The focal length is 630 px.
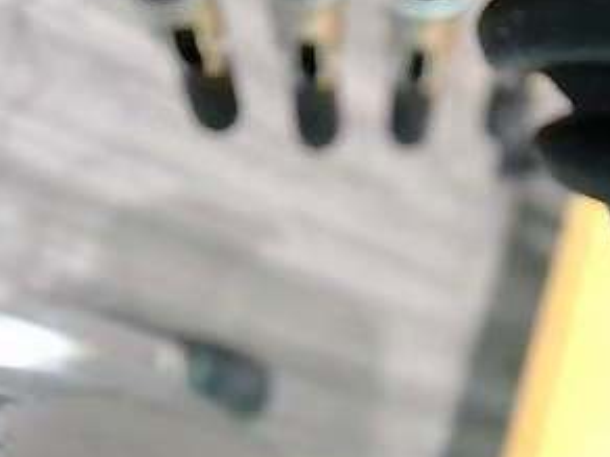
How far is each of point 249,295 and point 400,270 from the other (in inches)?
6.65

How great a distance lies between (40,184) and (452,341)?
44.1 cm

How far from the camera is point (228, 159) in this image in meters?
0.62

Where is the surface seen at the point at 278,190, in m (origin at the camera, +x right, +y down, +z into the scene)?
(-0.025, -0.037, 0.631)

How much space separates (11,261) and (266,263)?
0.22m

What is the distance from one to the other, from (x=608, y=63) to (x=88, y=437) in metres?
0.16

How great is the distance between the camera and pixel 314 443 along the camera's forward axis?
0.62m

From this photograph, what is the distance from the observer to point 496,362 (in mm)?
709

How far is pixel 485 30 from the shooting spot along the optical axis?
75 millimetres

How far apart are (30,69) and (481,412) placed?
56.8cm

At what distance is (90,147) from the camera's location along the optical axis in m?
0.58

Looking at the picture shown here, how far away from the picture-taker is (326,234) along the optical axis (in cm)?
64.6

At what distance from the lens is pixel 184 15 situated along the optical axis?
0.506 feet

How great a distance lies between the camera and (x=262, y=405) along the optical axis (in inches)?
23.71

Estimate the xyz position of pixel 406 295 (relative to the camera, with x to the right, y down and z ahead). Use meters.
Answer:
(0.110, 0.072, 0.673)

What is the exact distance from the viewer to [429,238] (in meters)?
0.69

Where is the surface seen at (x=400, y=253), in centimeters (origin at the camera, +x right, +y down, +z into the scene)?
(10.3, 2.7, 67.5)

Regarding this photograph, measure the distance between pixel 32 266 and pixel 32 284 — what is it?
0.02 meters
